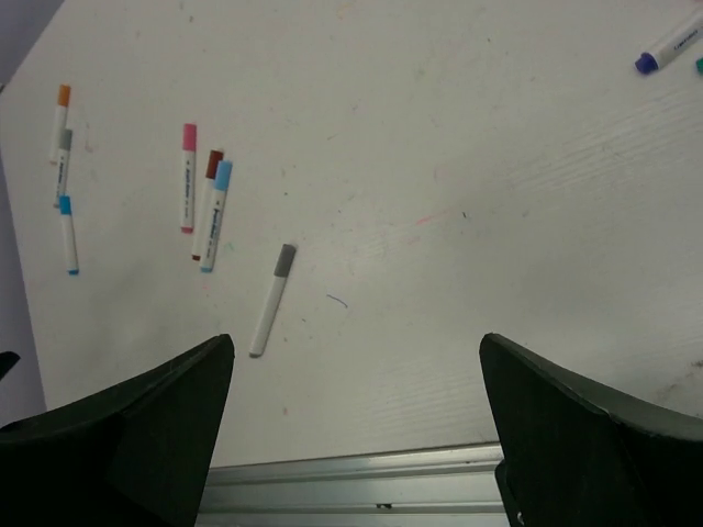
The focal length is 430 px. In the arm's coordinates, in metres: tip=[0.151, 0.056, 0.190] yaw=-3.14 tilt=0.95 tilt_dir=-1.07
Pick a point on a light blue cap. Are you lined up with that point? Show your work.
Light blue cap: pixel (223, 172)
Going straight down, the gripper lands at: (507, 278)
Gap right in the image ≈ -0.292 m
Gap up in the image ≈ 0.095 m
Image right, in the arm's axes = (cos(yaw), sin(yaw)) = (cos(-3.14), sin(-3.14)) = (-1.000, -0.002)
Image up, in the arm's axes = (-sin(yaw), cos(yaw)) = (0.002, -1.000)
Move = gap right × image right + gap up × image up = -0.292 × (-1.000, -0.002) + 0.095 × (0.002, -1.000) = (0.292, -0.094) m
Goal = tip + move = (0.151, 0.056) + (0.292, -0.094) = (0.443, -0.038) m
Distance to move = √(0.292² + (-0.094)²) = 0.307 m
Lined up (within 0.02 m)? 0.307 ≥ 0.02, so no
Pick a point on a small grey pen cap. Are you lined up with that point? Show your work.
Small grey pen cap: pixel (287, 255)
Going straight down, the gripper lands at: (507, 278)
Gap right in the image ≈ -0.200 m
Gap up in the image ≈ 0.011 m
Image right, in the arm's axes = (cos(yaw), sin(yaw)) = (cos(-3.14), sin(-3.14)) = (-1.000, -0.002)
Image up, in the arm's axes = (-sin(yaw), cos(yaw)) = (0.002, -1.000)
Move = gap right × image right + gap up × image up = -0.200 × (-1.000, -0.002) + 0.011 × (0.002, -1.000) = (0.200, -0.011) m
Goal = tip + move = (0.151, 0.056) + (0.200, -0.011) = (0.351, 0.045) m
Distance to move = √(0.200² + (-0.011)²) = 0.200 m
Lined up (within 0.02 m)? 0.200 ≥ 0.02, so no
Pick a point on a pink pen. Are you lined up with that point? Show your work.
Pink pen: pixel (189, 129)
Going straight down, the gripper lands at: (507, 278)
Gap right in the image ≈ -0.349 m
Gap up in the image ≈ 0.149 m
Image right, in the arm's axes = (cos(yaw), sin(yaw)) = (cos(-3.14), sin(-3.14)) = (-1.000, -0.002)
Image up, in the arm's axes = (-sin(yaw), cos(yaw)) = (0.002, -1.000)
Move = gap right × image right + gap up × image up = -0.349 × (-1.000, -0.002) + 0.149 × (0.002, -1.000) = (0.349, -0.148) m
Goal = tip + move = (0.151, 0.056) + (0.349, -0.148) = (0.500, -0.092) m
Distance to move = √(0.349² + (-0.148)²) = 0.379 m
Lined up (within 0.02 m)? 0.379 ≥ 0.02, so no
